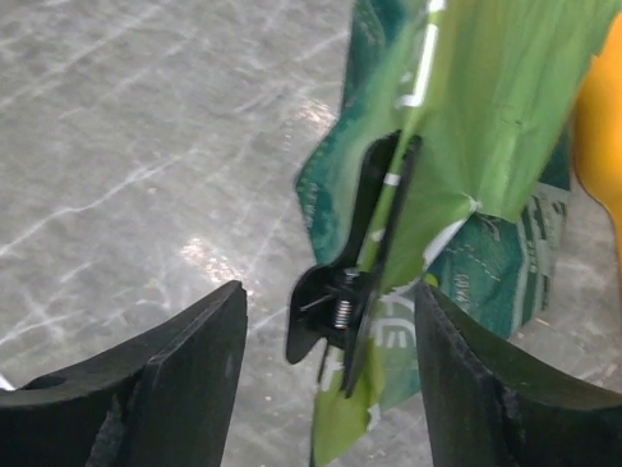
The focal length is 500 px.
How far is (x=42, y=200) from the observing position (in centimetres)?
37.7

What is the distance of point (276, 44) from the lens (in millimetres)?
347

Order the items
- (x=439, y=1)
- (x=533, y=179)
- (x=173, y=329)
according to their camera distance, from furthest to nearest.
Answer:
(x=533, y=179), (x=439, y=1), (x=173, y=329)

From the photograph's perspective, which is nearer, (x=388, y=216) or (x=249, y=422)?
(x=388, y=216)

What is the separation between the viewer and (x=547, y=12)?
0.589 feet

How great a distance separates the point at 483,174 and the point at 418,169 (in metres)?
0.05

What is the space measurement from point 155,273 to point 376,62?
0.22 metres

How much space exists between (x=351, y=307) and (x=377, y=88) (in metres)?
0.09

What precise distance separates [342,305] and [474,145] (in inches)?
3.03

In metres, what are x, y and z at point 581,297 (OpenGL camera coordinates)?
(0.165, -0.039, -0.294)

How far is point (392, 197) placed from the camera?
143mm

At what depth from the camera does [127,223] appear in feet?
1.19

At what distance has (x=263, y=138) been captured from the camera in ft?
1.13

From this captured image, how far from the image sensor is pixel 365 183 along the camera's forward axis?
0.14 m

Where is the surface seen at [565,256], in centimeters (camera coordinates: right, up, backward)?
(15.6, -1.4, -29.8)

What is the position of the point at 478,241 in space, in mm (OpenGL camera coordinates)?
(74, -3, -216)

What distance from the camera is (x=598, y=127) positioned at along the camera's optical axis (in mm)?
274

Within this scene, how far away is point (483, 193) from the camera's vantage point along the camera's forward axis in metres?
0.19

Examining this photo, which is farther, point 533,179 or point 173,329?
point 533,179

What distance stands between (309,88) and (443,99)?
0.691 feet

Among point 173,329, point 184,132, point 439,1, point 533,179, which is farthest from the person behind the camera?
point 184,132

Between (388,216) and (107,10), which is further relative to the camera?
(107,10)

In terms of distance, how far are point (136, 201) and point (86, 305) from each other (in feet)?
0.27
